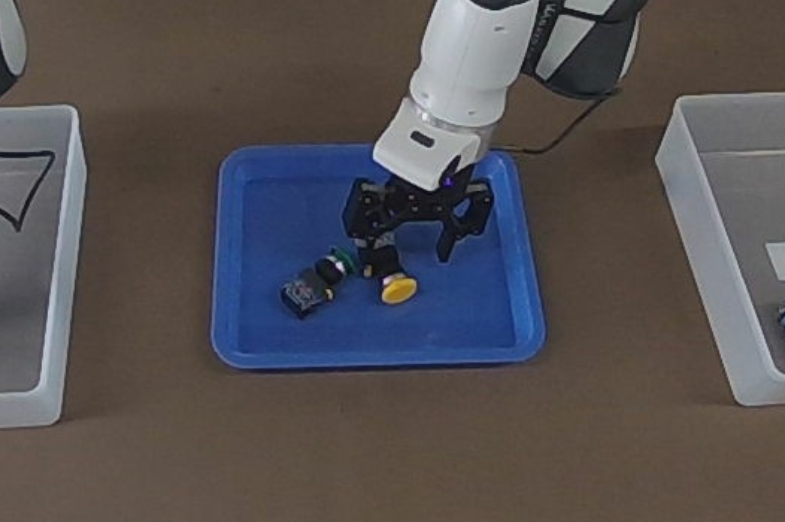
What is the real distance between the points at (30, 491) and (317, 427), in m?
0.269
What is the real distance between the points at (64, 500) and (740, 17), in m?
0.996
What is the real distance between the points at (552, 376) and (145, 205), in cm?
47.3
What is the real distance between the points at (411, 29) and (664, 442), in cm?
58.5
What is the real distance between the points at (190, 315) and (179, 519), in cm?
20.1
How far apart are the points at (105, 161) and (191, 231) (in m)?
0.142
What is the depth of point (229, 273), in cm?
95.2
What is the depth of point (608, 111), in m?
1.121
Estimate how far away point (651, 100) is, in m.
1.123
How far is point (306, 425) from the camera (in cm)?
88.2
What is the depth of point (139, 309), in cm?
94.8
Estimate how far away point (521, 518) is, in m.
0.836
